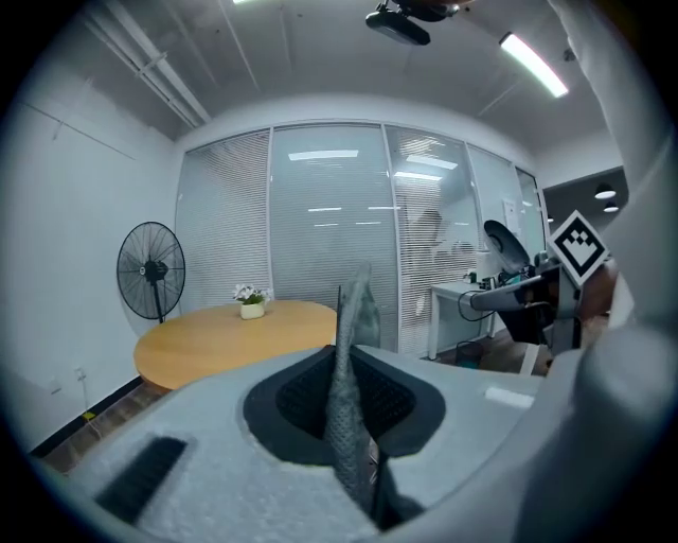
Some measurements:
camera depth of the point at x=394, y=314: 1.4 meters
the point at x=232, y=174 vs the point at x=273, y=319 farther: The point at x=232, y=174
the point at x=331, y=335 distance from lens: 0.6 meters
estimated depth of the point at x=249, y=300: 0.8 meters
